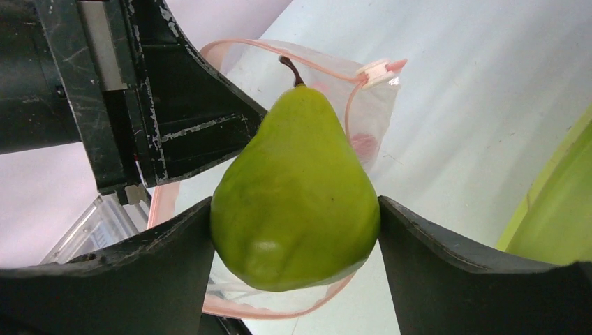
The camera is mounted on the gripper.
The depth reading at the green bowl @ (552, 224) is 32.4 cm.
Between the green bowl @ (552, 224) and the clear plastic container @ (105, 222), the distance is 70.6 cm.
